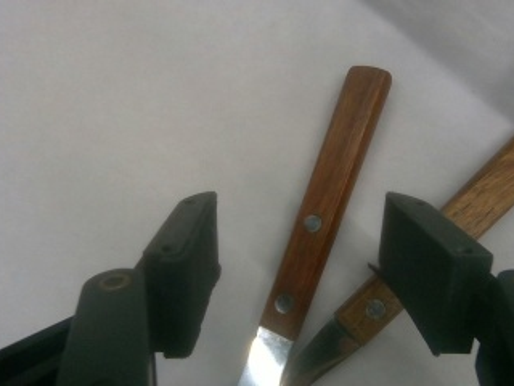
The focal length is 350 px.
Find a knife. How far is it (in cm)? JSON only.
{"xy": [367, 86], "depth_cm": 12.4}
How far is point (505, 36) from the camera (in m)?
0.137
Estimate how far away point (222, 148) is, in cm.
13.5
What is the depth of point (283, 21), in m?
0.143
